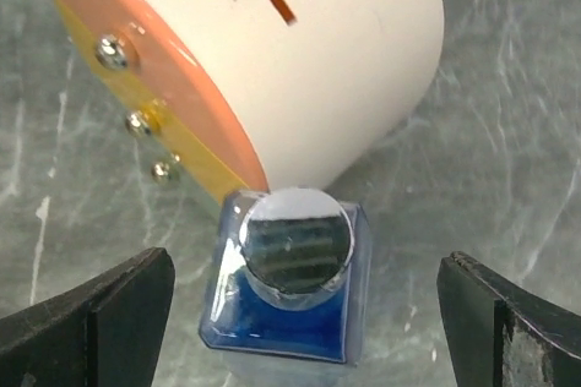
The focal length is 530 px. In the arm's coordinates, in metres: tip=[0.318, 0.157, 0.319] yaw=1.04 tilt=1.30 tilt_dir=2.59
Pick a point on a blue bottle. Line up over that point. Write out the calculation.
Blue bottle: at (284, 301)
Spot straight below the gripper: (305, 268)
Gap right in the picture ≈ -0.006 m
Gap up in the picture ≈ -0.005 m
Picture right, in the arm's axes = (cos(yaw), sin(yaw)) = (cos(1.04), sin(1.04)) = (0.506, 0.862)
Picture up, in the arm's axes = (-sin(yaw), cos(yaw)) = (-0.862, 0.506)
Move = gap right × picture right + gap up × picture up = -0.006 × (0.506, 0.862) + (-0.005) × (-0.862, 0.506) = (0.001, -0.008) m
Target = tip + move = (0.318, 0.157) + (0.001, -0.008) = (0.319, 0.149) m
Distance to move = √(0.001² + (-0.008)²) = 0.008 m
Lined up already (within 0.02 m)? 0.008 < 0.02, so yes
